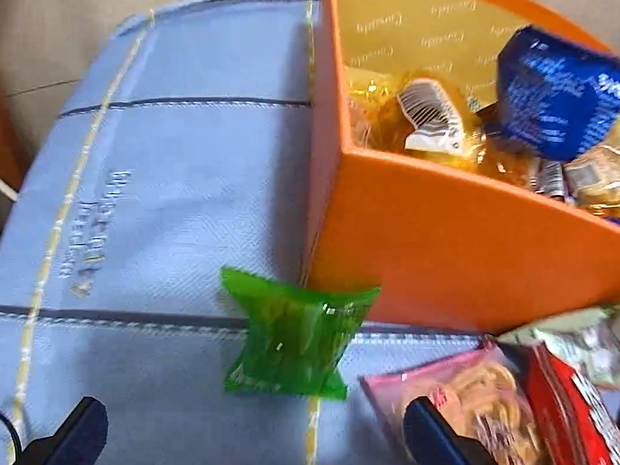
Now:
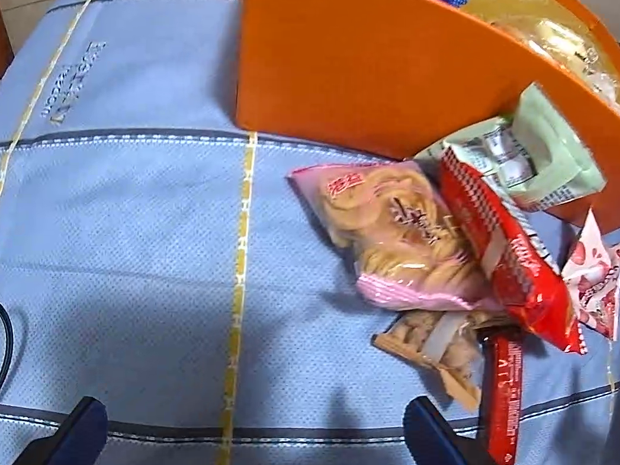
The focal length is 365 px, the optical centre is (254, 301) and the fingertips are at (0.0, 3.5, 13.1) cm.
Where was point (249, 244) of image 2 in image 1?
[317, 463]
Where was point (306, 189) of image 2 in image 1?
[383, 402]
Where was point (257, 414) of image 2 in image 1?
out of view
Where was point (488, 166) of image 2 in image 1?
[578, 355]
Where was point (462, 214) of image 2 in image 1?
[547, 427]
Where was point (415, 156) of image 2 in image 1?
[499, 337]
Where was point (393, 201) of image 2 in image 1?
[479, 418]
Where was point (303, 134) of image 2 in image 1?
[377, 315]
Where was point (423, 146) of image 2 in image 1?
[510, 327]
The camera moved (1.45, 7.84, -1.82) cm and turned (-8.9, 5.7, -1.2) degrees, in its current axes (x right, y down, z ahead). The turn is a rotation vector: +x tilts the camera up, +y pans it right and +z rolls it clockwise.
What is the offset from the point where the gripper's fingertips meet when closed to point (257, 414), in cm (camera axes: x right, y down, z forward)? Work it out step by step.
Match in image 1: out of view, so can't triangulate
Depth ≈ 16.9 cm
Right of the camera ≈ 0.1 cm
Down from the camera ≈ 5.5 cm
Offset = (right, down, depth) - fingertips = (0.1, 5.5, 16.9) - (0.0, 3.5, 13.1) = (0.1, 2.0, 3.8) cm
Between the fingers? no
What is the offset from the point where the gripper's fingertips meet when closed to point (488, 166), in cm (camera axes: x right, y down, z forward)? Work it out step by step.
Match in image 1: (578, 355)
Lens distortion: too large to triangulate
Depth ≈ 15.1 cm
Right of the camera ≈ 12.1 cm
Down from the camera ≈ -6.9 cm
Offset = (right, down, depth) - fingertips = (12.1, -6.9, 15.1) - (0.0, 3.5, 13.1) = (12.1, -10.4, 2.0) cm
Between the fingers? no
